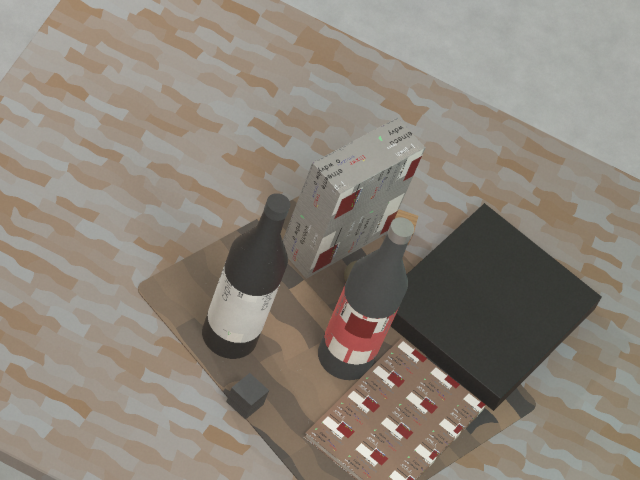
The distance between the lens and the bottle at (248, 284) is 3.1 meters.
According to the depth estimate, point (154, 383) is 3.2 meters from the camera.
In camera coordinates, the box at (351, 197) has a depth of 3.2 meters.
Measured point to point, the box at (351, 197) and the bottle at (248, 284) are 0.2 meters apart.
